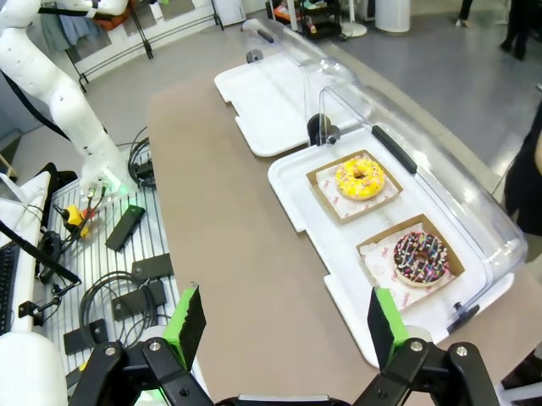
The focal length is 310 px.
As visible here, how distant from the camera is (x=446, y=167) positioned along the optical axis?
15.38 inches

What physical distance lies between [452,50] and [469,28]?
83.6cm

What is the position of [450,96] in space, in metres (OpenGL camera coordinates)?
(1.304, 0.838, -1.921)

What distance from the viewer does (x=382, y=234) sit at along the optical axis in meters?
0.497

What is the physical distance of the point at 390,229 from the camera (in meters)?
0.497

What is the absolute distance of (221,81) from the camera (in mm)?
874

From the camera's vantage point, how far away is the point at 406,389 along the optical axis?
7.3 cm

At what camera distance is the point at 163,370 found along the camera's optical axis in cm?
8.2

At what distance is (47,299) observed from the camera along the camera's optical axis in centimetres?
71.1

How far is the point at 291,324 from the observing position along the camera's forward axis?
1.515 feet

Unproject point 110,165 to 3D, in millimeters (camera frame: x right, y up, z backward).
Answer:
(-506, 136, -846)

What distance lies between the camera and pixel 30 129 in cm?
289.9

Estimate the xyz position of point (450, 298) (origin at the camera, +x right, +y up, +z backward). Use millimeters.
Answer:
(280, -142, -423)

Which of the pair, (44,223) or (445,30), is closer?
(44,223)

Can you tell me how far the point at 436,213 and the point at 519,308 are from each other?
0.785ft

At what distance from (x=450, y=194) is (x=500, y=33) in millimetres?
3860

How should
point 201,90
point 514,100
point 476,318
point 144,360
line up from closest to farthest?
1. point 144,360
2. point 476,318
3. point 201,90
4. point 514,100

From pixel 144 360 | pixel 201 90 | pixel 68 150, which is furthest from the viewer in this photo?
pixel 68 150

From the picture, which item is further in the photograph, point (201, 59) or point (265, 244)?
point (201, 59)

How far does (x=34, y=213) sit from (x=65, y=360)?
0.552 meters

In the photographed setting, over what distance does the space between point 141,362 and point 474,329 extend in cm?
49.3

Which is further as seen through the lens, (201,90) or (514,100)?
(514,100)

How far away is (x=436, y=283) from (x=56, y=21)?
13.001 feet
